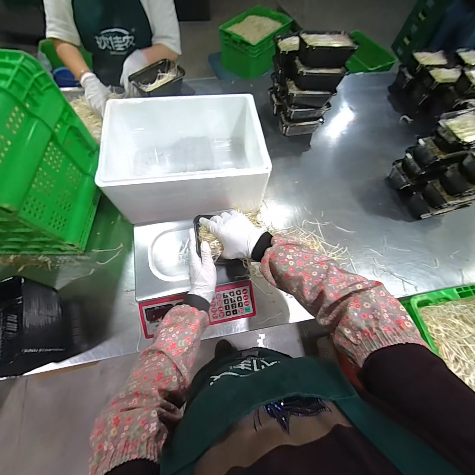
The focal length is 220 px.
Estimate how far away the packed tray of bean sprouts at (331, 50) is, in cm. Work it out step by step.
Edges: (299, 48), (357, 48)
Real size: about 18.7 cm
Size in the image = 357 - 299 = 58 px
Depth = focal length * real size / size in the image = 220 * 18.7 / 58 = 70.9 cm
